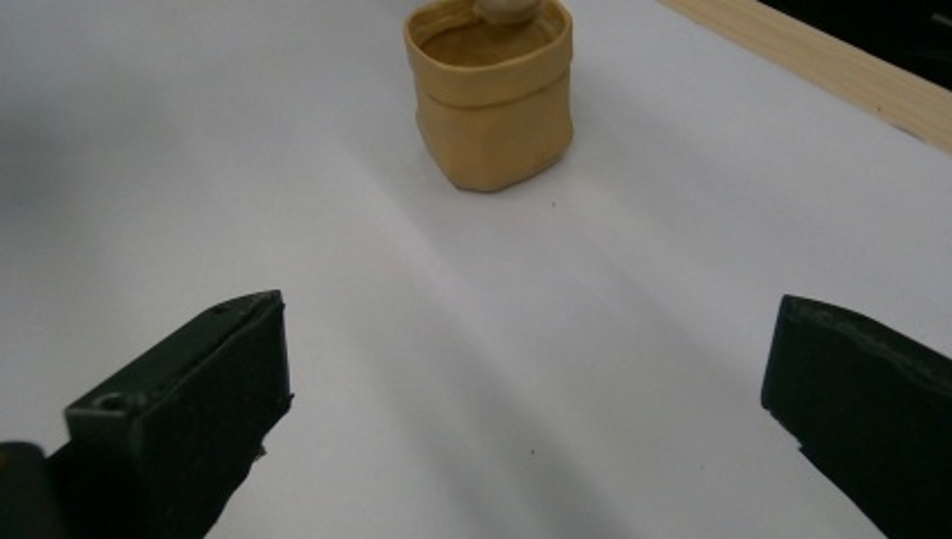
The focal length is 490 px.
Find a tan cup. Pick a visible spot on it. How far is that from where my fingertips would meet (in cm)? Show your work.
Where the fingertips would meet: pixel (513, 297), depth ≈ 11.2 cm
Tan cup: pixel (495, 117), depth ≈ 22.6 cm
Ahead = object depth - fingertip depth = 22.6 - 11.2 = 11.4 cm
Right of the fingertips ≈ 0.0 cm
Down from the fingertips ≈ -7.7 cm
Distance = sqrt(ahead^2 + right^2 + down^2) = sqrt(11.4^2 + 0.0^2 + (-7.7)^2) = 13.8 cm
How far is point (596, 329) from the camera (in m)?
0.221
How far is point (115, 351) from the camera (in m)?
0.224
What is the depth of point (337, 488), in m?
0.189
